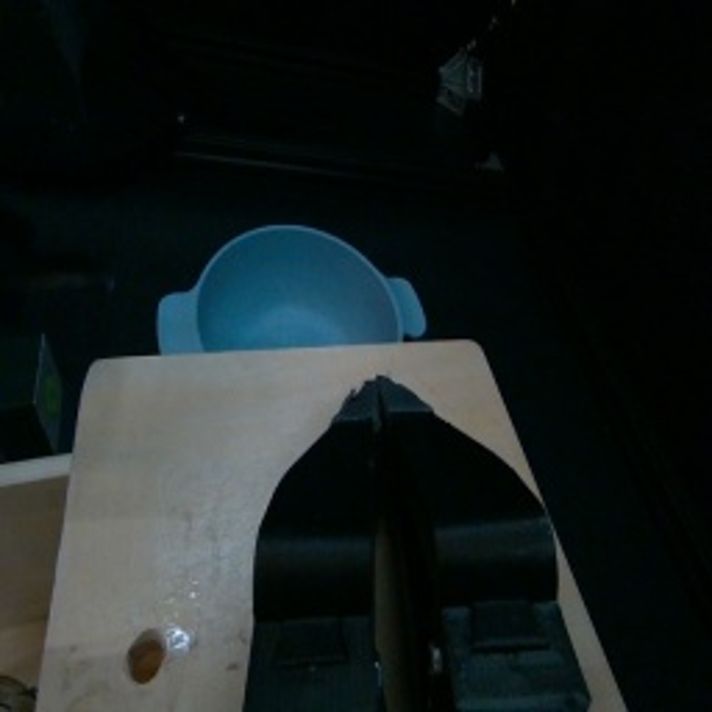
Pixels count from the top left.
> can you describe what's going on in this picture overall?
a black gripper with its jaws pointing forward is over a pale wooden board, and a blue bowl with two side handles sits just past the board's far edge. the surroundings are very dark, so not much else can be made out.
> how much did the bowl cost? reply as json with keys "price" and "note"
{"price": null, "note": "can't tell the price from a photo"}
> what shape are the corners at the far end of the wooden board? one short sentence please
they're rounded.
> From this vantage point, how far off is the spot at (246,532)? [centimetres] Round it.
Approximately 11 cm.
